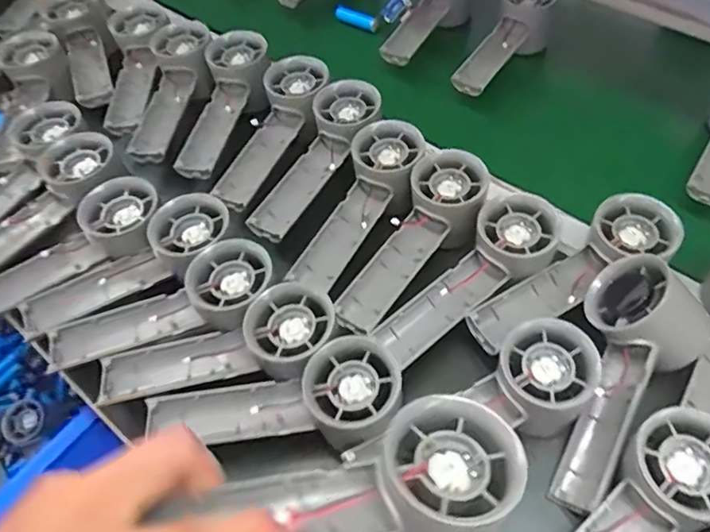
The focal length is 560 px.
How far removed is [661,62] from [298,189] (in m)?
0.517

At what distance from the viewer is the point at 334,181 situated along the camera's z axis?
0.450 m

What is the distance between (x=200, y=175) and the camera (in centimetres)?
47.8

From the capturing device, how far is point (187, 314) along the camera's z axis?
392 millimetres

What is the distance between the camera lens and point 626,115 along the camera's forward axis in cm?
72.0

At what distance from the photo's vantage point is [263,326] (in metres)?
0.362

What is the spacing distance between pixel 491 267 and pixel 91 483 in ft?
0.894

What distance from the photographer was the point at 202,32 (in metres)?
0.537

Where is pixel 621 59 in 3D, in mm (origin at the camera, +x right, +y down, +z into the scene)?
(323, -251, 657)

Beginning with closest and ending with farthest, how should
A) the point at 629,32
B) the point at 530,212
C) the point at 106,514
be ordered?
the point at 106,514
the point at 530,212
the point at 629,32

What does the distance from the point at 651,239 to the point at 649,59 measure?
41.0 centimetres

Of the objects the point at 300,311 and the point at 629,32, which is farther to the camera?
the point at 629,32

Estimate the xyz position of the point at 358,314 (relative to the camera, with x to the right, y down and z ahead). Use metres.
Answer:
(0.003, 0.033, 0.386)

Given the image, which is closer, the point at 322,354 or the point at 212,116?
the point at 322,354

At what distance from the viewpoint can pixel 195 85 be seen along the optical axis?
53.2 centimetres

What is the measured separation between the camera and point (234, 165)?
473mm

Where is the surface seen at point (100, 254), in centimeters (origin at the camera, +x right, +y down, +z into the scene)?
(-18.9, -0.9, 43.0)

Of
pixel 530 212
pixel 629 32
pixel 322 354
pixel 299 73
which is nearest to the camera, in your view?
pixel 322 354

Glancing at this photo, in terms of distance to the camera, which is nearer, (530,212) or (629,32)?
(530,212)

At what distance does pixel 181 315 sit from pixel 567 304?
26.1 cm

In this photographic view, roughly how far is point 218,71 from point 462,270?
0.966 feet

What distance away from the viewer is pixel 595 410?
33.7 centimetres

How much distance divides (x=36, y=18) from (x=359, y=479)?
0.572 m
